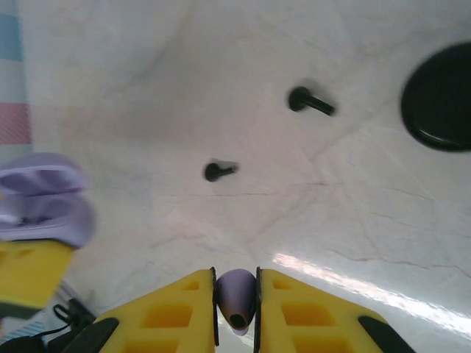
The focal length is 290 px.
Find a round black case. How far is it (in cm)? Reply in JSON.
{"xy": [441, 96], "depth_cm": 13.0}
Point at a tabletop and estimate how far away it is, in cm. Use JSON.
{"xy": [368, 213], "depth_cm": 17.5}
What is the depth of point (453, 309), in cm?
15.3
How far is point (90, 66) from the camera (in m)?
0.384
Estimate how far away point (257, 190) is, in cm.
22.8
